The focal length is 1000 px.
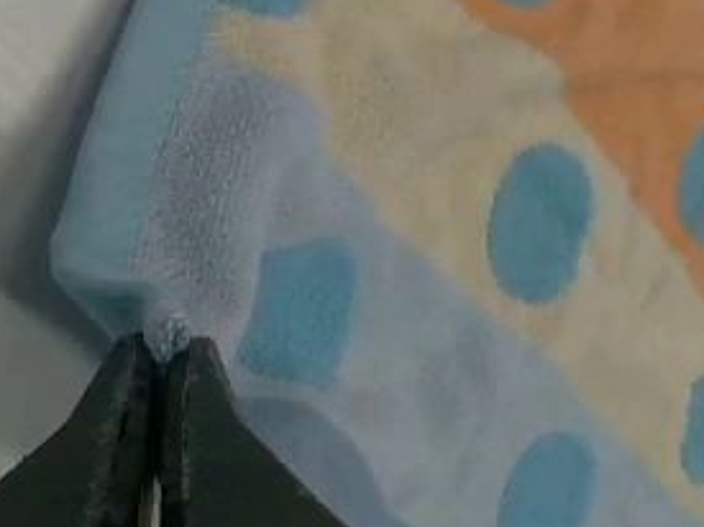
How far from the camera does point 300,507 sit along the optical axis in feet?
0.285

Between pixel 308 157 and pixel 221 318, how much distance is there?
40 millimetres

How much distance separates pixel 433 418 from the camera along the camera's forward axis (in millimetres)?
263

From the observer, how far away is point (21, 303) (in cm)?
18.3

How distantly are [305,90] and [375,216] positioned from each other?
38mm

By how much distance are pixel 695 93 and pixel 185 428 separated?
0.258m

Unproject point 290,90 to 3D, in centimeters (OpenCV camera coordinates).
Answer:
(-1.3, -3.6, 20.8)

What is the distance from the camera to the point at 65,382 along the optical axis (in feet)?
0.633

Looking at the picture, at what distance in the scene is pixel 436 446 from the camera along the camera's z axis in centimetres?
26.6

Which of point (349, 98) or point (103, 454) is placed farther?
point (349, 98)

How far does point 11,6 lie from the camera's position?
0.553 feet

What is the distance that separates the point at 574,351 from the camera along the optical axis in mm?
302

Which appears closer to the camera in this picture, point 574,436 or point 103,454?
point 103,454

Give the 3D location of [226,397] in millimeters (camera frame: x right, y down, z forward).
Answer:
(-15, 16, 117)

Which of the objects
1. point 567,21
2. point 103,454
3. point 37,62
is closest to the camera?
point 103,454

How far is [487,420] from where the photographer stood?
0.279m

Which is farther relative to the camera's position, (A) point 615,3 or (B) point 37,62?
(A) point 615,3

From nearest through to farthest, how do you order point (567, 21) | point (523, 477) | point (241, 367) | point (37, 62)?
1. point (37, 62)
2. point (241, 367)
3. point (567, 21)
4. point (523, 477)

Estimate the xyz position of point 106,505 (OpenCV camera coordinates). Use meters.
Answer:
(-0.021, 0.021, 0.086)

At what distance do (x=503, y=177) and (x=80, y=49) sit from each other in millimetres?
124

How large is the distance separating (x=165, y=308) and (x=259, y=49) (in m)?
0.055

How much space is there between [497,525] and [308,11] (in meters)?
0.159

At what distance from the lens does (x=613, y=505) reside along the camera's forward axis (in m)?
0.333
